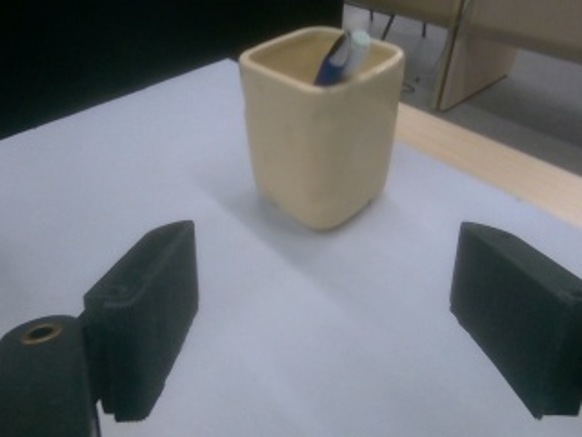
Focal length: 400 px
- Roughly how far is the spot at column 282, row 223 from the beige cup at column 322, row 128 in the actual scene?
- ~9.5 cm
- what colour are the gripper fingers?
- very dark grey, almost black
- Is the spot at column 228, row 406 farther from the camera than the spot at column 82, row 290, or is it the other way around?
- The spot at column 82, row 290, by depth.
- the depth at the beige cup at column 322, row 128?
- Roughly 22.1 cm.
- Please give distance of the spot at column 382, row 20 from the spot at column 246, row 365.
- ~272.2 cm
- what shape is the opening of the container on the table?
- It's roughly square with rounded corners.
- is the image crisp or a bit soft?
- a bit soft and grainy
